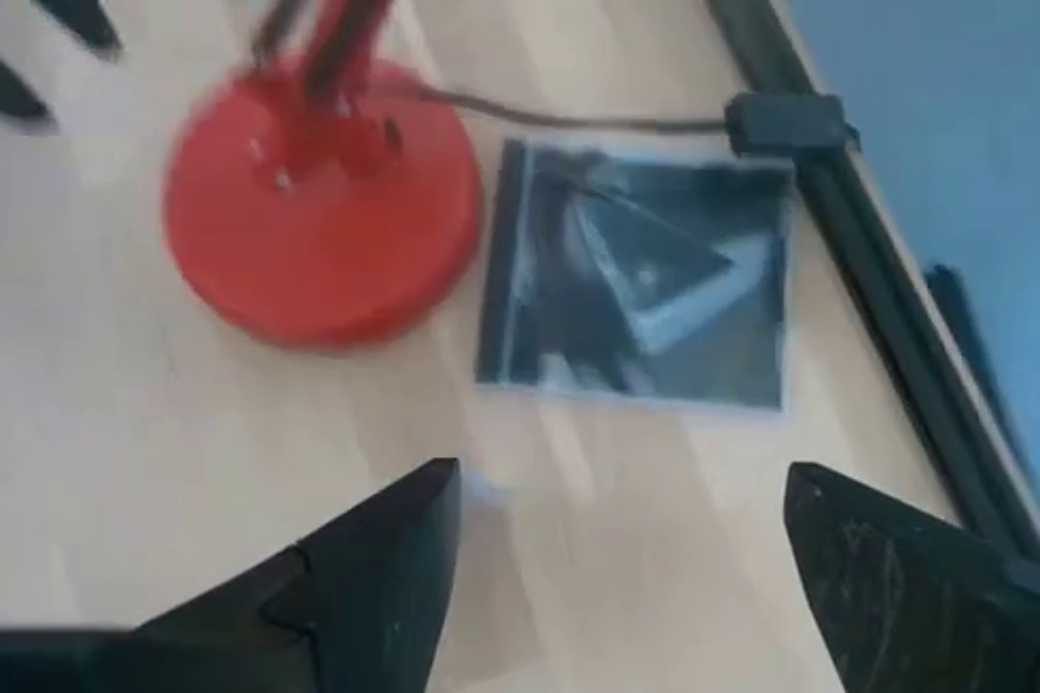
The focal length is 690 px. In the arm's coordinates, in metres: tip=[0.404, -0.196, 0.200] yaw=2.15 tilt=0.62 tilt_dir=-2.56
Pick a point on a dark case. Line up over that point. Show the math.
Dark case: pixel (640, 278)
Where the gripper would land: (578, 544)
Gap right in the picture ≈ 0.031 m
Gap up in the picture ≈ 0.123 m
Picture right, in the arm's axes = (cos(yaw), sin(yaw)) = (cos(2.15), sin(2.15)) = (-0.547, 0.837)
Picture up, in the arm's axes = (-sin(yaw), cos(yaw)) = (-0.837, -0.547)
Move = gap right * picture right + gap up * picture up = 0.031 * (-0.547, 0.837) + 0.123 * (-0.837, -0.547) = (-0.120, -0.041) m
Goal = tip + move = (0.404, -0.196) + (-0.120, -0.041) = (0.284, -0.237) m
Distance to move = sqrt((-0.120)^2 + (-0.041)^2) = 0.127 m
Lined up to begin with (within 0.02 m)? 0.127 >= 0.02, so no
